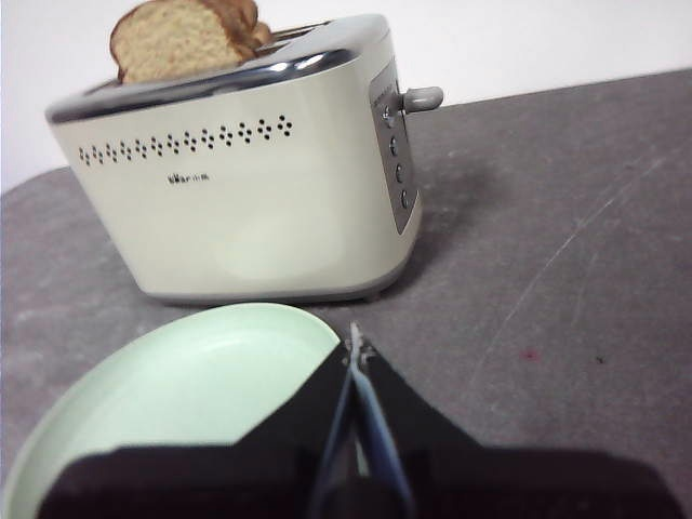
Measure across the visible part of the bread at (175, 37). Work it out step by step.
Real size ≈ 10.9 cm
Endpoints: (109, 47), (264, 24)
Size in the image = sqrt((264 - 109)^2 + (47 - 24)^2) = 157 px
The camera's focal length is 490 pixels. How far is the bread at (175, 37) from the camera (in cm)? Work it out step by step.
Depth = focal length * real size / size in the image = 490 * 10.9 / 157 = 34.0 cm
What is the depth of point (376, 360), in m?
0.12
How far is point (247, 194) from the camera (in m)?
0.32
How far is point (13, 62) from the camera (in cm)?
81.7
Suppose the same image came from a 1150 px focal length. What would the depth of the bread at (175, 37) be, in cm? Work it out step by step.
Depth = focal length * real size / size in the image = 1150 * 10.9 / 157 = 79.8 cm
